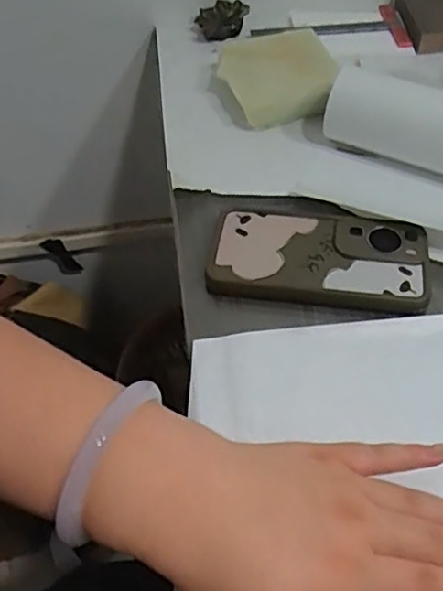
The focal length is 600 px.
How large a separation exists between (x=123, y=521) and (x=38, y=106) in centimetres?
58.2

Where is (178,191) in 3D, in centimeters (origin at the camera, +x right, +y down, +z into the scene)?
(-3.5, -8.6, 49.3)

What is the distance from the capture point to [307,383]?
40.5 cm

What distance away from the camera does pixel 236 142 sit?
540 mm

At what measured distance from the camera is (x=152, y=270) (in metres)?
0.94

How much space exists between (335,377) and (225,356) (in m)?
0.07

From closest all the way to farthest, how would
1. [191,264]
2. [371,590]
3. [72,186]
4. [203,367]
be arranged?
1. [371,590]
2. [203,367]
3. [191,264]
4. [72,186]

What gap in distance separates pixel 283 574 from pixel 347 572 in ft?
0.11

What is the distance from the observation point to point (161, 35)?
66.8 centimetres

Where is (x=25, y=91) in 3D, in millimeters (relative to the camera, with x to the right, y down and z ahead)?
(-228, -239, 704)

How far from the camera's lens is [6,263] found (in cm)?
94.4

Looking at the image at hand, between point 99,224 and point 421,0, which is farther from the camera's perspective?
point 99,224

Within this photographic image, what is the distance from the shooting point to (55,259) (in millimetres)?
951

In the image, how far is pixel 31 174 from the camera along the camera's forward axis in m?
0.85

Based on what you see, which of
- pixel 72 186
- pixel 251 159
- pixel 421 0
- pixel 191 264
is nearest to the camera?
pixel 191 264

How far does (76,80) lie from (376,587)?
2.042 ft

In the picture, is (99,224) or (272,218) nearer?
(272,218)

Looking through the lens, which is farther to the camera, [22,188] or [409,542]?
[22,188]

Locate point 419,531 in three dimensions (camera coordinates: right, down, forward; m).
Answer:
(0.102, 0.121, 0.311)

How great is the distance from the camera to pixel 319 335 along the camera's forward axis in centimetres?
41.0

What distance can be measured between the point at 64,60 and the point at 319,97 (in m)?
0.31

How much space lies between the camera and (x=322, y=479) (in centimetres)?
31.7

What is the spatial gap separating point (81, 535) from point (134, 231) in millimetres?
650
